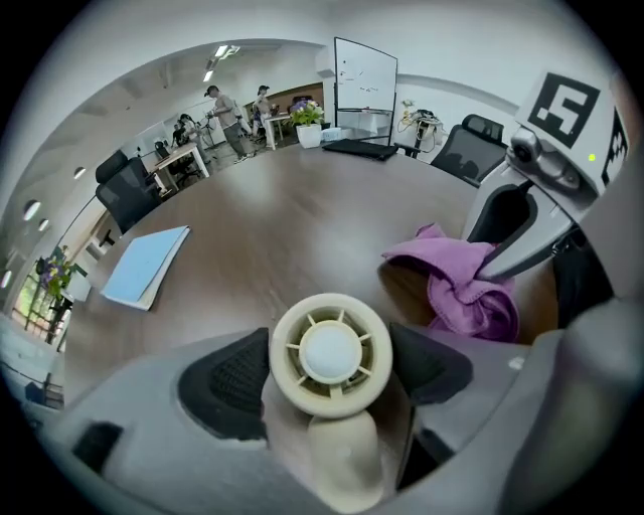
The distance between the camera and the small cream fan @ [330, 350] comes out to 6.8 cm.
The point at [409, 274] appears at a camera distance of 14.5 cm.
The z-distance from the camera to the point at [363, 183] is 26.4 cm.
The depth of the point at [436, 226] is 15.9 cm.
Of the pair the point at [254, 254] and the point at [280, 186], the one farther out is the point at [280, 186].
Of the point at [252, 287] and the point at [289, 188], the one farther from the camera is the point at [289, 188].
The 3D distance between the point at [436, 226] and the small cream fan @ [330, 350] comes to 17.8 cm.
